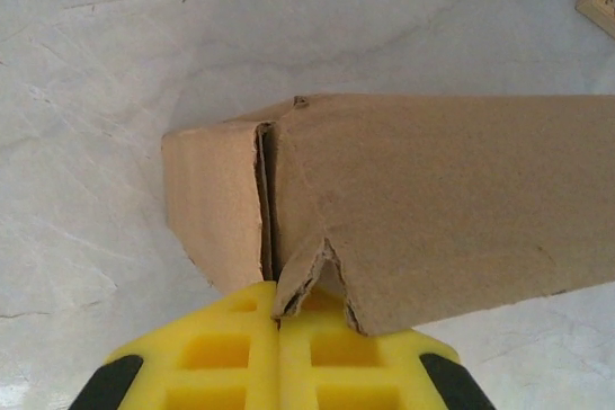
The off-center distance of the box @ (504, 235) from the gripper centerline is 4.5 cm right.
The distance from the camera to the box @ (504, 235) is 8.9 cm.
The gripper, to aim squarely at the box @ (504, 235), must move in the image up.
